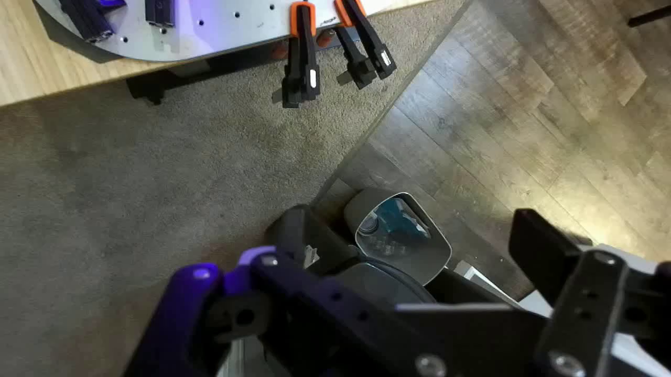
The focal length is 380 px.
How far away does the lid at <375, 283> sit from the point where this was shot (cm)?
~70.7 cm.
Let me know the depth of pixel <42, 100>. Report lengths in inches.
~39.8 in.
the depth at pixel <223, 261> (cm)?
~121.8 cm.
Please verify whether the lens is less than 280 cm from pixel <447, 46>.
Yes.
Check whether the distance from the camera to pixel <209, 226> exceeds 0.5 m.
Yes.
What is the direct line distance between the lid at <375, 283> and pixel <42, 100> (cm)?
~98.7 cm.
